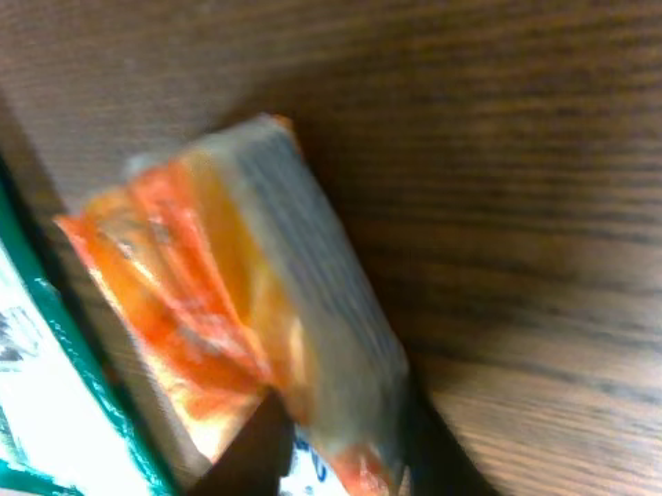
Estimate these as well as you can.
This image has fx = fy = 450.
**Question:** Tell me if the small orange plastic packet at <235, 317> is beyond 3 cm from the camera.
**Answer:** yes

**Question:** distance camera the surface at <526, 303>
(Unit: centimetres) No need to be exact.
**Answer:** 8 cm

